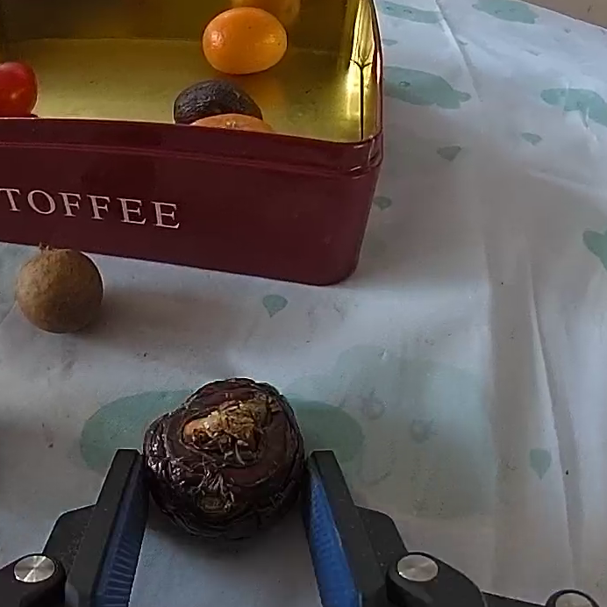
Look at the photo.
With respect to the red TOFFEE tin at (88, 208), is the dark wrinkled fruit at (225, 468) on the right or the left as seen in the photo? right
In the image, is the dark wrinkled fruit at (225, 468) up or down from the red TOFFEE tin at (88, 208)? down
Based on the image, is the dark wrinkled fruit at (225, 468) more than 6cm across? No.
